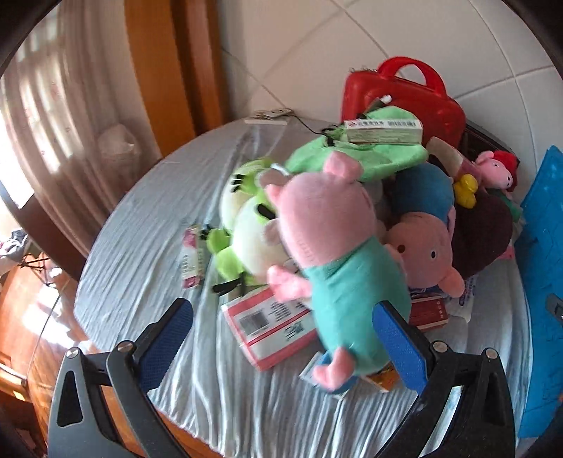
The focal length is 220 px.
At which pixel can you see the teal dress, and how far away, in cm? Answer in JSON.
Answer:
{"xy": [337, 267], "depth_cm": 14.7}

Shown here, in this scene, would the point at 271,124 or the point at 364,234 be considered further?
the point at 271,124

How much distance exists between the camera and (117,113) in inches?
35.93

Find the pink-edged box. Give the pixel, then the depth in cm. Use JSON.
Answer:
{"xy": [271, 327], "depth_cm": 22.1}

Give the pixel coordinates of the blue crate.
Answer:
(542, 282)

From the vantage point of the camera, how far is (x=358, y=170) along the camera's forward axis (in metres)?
0.161

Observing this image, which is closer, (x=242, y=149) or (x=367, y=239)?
(x=367, y=239)

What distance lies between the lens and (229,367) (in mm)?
232

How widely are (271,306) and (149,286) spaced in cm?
22.0

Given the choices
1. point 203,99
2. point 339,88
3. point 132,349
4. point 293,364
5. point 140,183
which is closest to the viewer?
point 132,349

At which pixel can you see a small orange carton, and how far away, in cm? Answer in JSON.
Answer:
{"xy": [385, 379], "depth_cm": 20.1}

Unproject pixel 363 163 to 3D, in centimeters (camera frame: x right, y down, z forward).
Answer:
(8.9, -8.1, 21.1)

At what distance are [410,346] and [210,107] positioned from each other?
2.821 ft

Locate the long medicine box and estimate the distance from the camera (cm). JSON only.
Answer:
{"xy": [383, 131], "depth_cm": 21.6}

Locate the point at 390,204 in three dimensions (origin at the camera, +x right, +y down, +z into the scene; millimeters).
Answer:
(145, -46, 257)

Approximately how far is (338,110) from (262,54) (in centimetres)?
33.4

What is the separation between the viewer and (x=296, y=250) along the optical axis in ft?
0.522

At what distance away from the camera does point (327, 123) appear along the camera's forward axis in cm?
65.3

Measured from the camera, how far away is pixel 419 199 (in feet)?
0.710

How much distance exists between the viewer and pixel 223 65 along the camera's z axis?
58.4 centimetres

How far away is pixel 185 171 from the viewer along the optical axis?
504 millimetres

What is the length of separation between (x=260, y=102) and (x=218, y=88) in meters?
0.169
